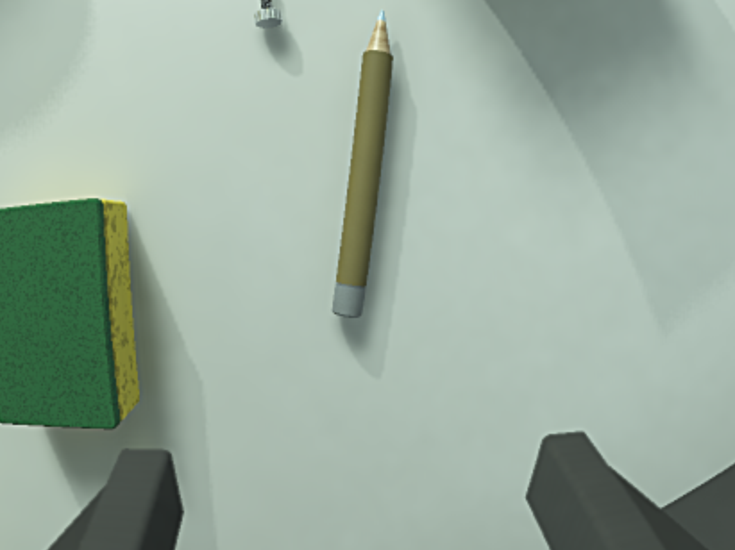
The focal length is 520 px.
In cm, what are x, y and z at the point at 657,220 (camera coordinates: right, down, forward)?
(15.5, -3.2, 24.7)

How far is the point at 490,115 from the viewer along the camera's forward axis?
230 millimetres

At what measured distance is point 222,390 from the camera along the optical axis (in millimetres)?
226

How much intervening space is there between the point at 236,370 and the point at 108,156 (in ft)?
0.380

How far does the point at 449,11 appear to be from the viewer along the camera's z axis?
22.3cm

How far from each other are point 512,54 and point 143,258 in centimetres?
19.7

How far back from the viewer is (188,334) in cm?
22.2

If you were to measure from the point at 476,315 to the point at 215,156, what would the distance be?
0.453ft

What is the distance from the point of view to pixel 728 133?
24.9 cm

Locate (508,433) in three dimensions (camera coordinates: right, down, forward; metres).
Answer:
(0.073, 0.078, 0.246)

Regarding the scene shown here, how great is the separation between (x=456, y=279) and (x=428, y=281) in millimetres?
14

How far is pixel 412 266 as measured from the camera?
23.2 cm

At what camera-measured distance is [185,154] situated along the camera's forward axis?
0.702ft

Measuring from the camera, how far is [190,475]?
0.228 metres
